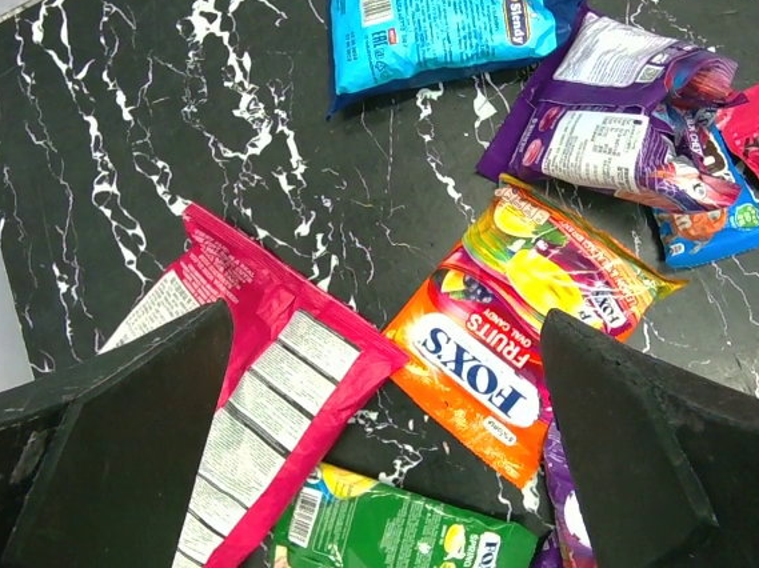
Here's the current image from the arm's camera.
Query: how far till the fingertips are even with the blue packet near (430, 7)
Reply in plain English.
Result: The remaining forward travel before the fingers are even with the blue packet near (430, 7) is 25.8 cm.
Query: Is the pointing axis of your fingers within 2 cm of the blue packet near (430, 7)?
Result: No.
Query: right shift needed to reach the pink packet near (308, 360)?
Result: No.
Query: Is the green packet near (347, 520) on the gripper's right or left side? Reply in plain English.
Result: With the gripper as reference, the green packet near (347, 520) sits to the left.
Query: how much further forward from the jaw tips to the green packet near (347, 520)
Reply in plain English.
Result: The along-axis distance from the fingertips to the green packet near (347, 520) works out to 0.6 cm.
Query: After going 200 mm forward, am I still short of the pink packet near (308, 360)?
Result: No.
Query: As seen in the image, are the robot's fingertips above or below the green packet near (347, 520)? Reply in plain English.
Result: In the image, the robot's fingertips are above the green packet near (347, 520).
